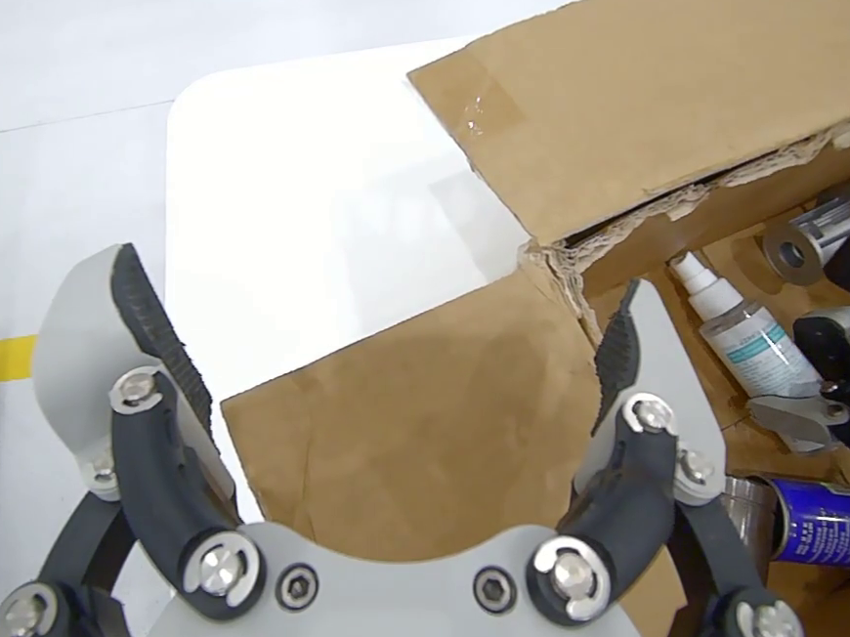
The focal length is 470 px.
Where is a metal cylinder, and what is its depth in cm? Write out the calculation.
Pixel: (820, 229)
Edges: (779, 274), (836, 189)
Span in the image = sqrt((836 - 779)^2 + (274 - 189)^2) = 102 px
Physical span: about 6.4 cm
Distance from the camera = focal length * physical span / span in the image = 470 * 6.4 / 102 = 29.5 cm
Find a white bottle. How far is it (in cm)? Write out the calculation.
Pixel: (754, 347)
Edges: (714, 349), (766, 308)
Span in the image = sqrt((766 - 714)^2 + (349 - 308)^2) = 66 px
Physical span: about 4.0 cm
Distance from the camera = focal length * physical span / span in the image = 470 * 4.0 / 66 = 28.5 cm
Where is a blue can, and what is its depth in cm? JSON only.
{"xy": [824, 522], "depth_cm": 22.5}
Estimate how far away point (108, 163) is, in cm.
118.7
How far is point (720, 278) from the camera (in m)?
0.290
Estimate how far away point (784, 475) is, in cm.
27.0
